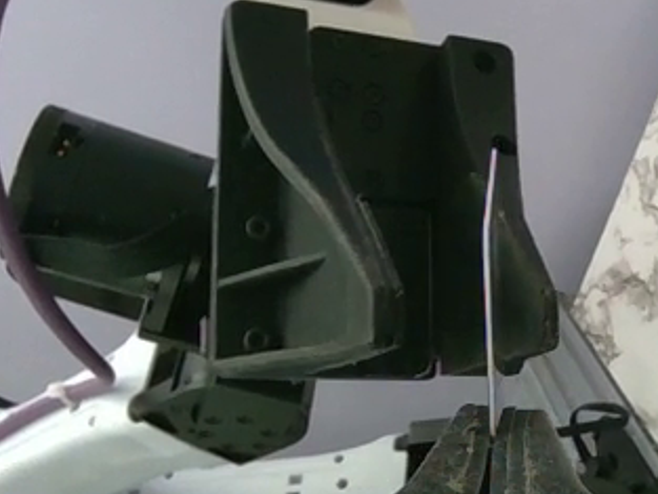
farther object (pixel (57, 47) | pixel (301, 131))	pixel (57, 47)
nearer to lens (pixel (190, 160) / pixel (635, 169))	pixel (190, 160)
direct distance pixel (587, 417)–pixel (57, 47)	0.46m
